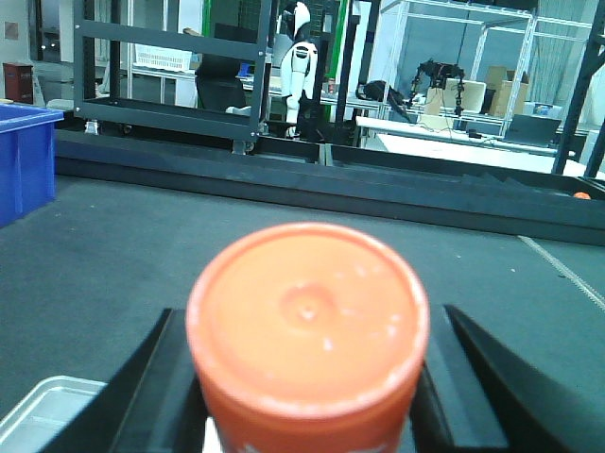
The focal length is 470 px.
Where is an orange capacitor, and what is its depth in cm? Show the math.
Location: (307, 321)
Edges: (187, 337), (427, 337)
Size in the image = 427 - 187 = 240 px
Physical size: about 4.3 cm
Distance from the camera = focal length * physical size / size in the image = 470 * 4.3 / 240 = 8.4 cm
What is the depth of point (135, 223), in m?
0.868
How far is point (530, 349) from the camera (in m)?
0.626
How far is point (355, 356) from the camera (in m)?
0.081
